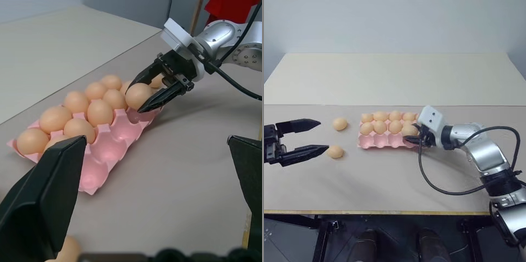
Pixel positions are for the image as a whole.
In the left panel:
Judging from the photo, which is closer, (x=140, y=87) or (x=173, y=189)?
(x=173, y=189)

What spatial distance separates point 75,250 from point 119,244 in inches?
1.86

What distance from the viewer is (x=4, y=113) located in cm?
35.9

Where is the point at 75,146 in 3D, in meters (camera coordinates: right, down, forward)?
(-0.023, 0.006, 0.089)

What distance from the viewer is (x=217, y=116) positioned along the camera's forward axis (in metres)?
0.408

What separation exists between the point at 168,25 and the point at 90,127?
0.170 meters

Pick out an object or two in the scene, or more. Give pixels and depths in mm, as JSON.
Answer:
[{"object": "egg", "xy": [138, 94], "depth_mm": 316}]

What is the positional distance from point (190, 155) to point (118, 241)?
6.61 inches

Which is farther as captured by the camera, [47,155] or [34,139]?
[34,139]

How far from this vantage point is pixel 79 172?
0.312 ft

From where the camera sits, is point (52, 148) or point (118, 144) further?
point (118, 144)

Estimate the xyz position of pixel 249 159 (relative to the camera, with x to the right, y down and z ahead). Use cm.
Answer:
(4.8, 1.2, 8.5)

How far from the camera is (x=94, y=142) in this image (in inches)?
11.61

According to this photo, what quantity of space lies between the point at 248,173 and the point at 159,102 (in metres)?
0.237

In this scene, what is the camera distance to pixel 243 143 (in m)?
0.090

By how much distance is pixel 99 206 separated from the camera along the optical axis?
254mm

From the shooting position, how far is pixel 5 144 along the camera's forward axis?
312 millimetres

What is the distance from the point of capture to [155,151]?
1.086 ft
